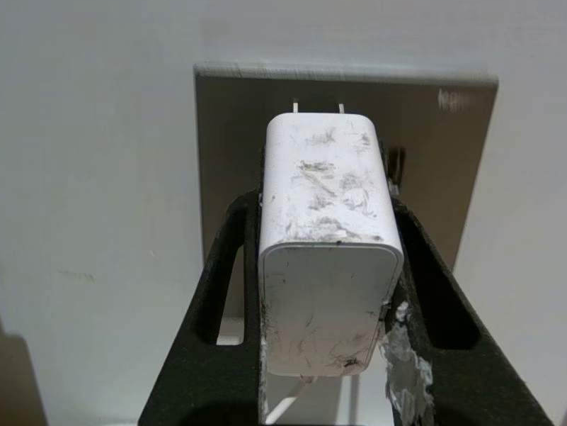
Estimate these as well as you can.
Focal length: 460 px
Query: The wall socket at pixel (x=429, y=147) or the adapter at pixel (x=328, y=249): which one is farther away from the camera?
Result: The wall socket.
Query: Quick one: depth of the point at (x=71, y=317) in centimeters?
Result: 19.2 cm.
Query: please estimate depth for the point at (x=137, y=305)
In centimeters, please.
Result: 18.7 cm.
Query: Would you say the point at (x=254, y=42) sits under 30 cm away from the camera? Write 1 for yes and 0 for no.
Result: 1
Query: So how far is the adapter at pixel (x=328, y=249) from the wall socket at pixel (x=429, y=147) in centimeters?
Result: 7.0 cm.
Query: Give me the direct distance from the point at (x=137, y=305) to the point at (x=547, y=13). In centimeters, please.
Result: 17.5 cm.
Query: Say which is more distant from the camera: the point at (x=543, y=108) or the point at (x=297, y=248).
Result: The point at (x=543, y=108).
